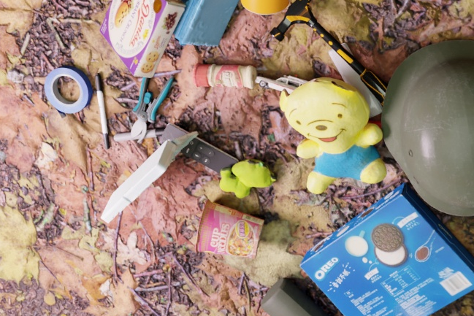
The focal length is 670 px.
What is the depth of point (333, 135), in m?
1.025
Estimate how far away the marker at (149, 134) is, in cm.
124.5
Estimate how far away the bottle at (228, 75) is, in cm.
114.9
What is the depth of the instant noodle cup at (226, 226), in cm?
120.5
